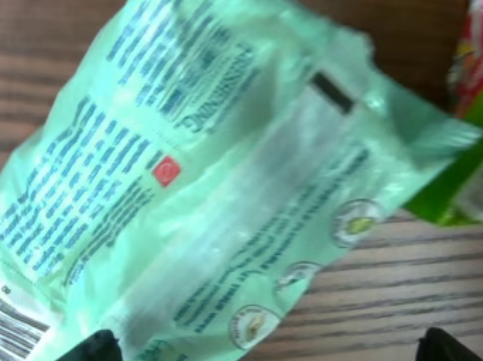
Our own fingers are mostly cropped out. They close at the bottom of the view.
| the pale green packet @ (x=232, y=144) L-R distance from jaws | 0.8 cm to the left |
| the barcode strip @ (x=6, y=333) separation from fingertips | 7.0 cm |
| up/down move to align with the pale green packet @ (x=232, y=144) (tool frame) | 3.8 cm up |
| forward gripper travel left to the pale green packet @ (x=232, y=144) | 2.2 cm |
